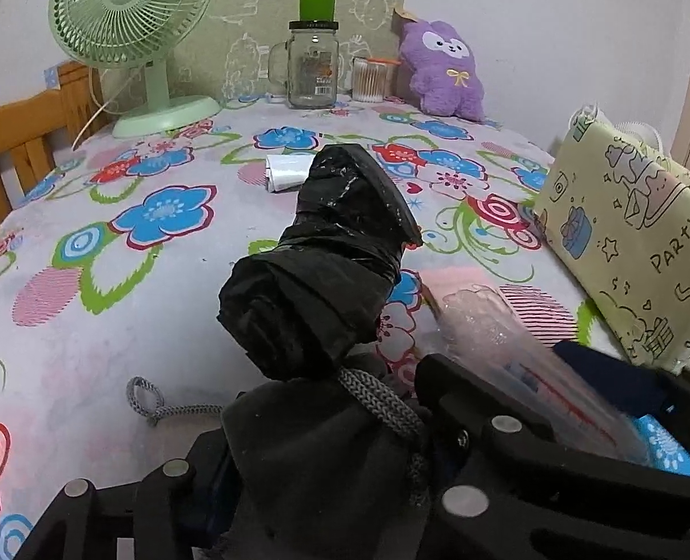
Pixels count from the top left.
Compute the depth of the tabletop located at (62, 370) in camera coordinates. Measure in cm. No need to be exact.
12
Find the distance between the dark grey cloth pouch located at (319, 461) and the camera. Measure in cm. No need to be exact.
8
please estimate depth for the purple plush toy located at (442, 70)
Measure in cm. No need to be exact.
49
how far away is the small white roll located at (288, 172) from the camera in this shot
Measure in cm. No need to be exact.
25
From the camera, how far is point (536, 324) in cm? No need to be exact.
17
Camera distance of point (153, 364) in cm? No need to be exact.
13
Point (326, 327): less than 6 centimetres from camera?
no
